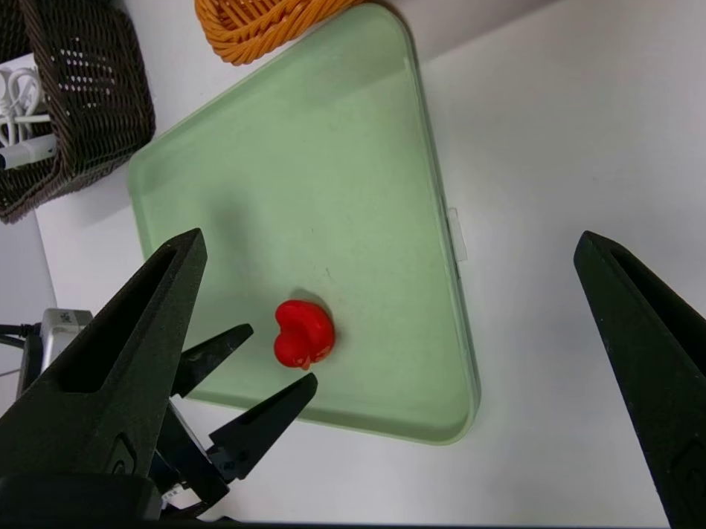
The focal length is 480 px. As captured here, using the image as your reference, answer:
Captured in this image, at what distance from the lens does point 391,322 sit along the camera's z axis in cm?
31.6

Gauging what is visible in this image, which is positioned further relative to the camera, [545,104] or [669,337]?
[545,104]

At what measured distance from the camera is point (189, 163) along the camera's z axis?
1.474 feet

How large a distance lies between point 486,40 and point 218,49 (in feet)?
0.457

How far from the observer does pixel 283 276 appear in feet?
1.256

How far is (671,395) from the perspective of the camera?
0.247 feet

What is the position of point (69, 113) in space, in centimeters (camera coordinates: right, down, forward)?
(-23.8, -12.7, 40.0)

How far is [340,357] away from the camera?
0.354 m

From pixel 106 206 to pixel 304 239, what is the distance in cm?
38.0

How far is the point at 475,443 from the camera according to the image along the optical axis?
11.41 inches

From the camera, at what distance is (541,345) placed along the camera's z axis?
0.825 feet

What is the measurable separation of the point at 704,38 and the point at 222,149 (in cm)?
33.4

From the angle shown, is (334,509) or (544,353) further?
(334,509)

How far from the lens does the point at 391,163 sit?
0.968 feet

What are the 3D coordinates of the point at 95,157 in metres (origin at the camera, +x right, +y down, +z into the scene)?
(-0.235, -0.098, 0.436)

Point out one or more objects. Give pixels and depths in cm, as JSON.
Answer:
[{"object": "dark basket", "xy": [91, 93], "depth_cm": 42.4}, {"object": "table", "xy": [611, 146], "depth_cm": 21.6}, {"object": "red duck", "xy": [304, 334], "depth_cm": 34.0}, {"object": "marker", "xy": [24, 154], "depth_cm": 38.0}, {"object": "green tray", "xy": [314, 169], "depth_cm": 34.0}, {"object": "orange basket", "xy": [261, 24], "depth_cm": 23.0}]

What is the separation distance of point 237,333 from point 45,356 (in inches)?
5.56

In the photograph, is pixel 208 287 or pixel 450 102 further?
pixel 208 287
